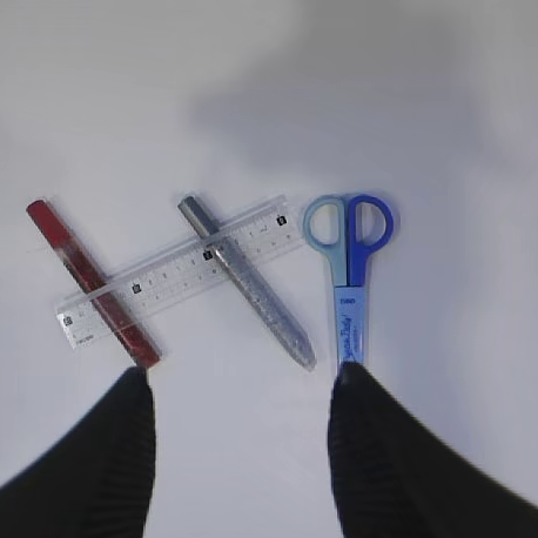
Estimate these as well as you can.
If a cloth were dragged sideways across the view toward the left, which would be the final one it met, the red glue @ (91, 281) or the ruler @ (174, 274)?
[1] the ruler
[2] the red glue
Answer: [2] the red glue
Suppose a bug flipped the camera feed horizontally. Would the red glue @ (91, 281) then show up to the right or left of the ruler @ (174, 274)?
[1] right
[2] left
Answer: [1] right
